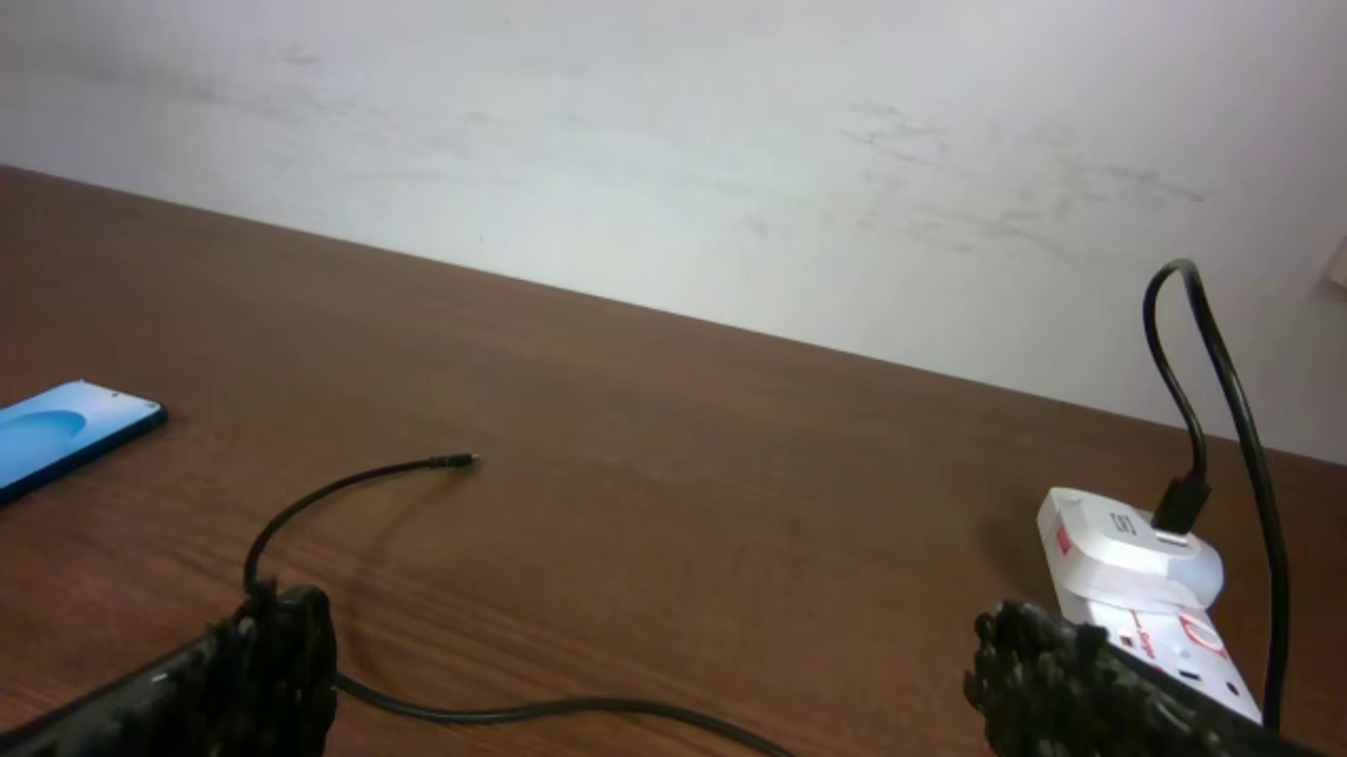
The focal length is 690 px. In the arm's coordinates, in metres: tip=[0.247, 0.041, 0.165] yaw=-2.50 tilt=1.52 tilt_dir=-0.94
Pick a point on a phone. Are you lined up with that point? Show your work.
Phone: at (81, 419)
Going straight down, the gripper lands: below the image
Gap right in the image ≈ -0.319 m
Gap up in the image ≈ 0.261 m
Image right, in the arm's axes = (cos(yaw), sin(yaw)) = (cos(-2.50), sin(-2.50)) = (-0.801, -0.598)
Image up, in the arm's axes = (-sin(yaw), cos(yaw)) = (0.598, -0.801)
Move = gap right × image right + gap up × image up = -0.319 × (-0.801, -0.598) + 0.261 × (0.598, -0.801) = (0.412, -0.018) m
Target = tip + move = (0.247, 0.041) + (0.412, -0.018) = (0.659, 0.023) m
Distance to move = √(0.412² + (-0.018)²) = 0.412 m
Lined up (within 0.02 m)? 0.412 ≥ 0.02, so no
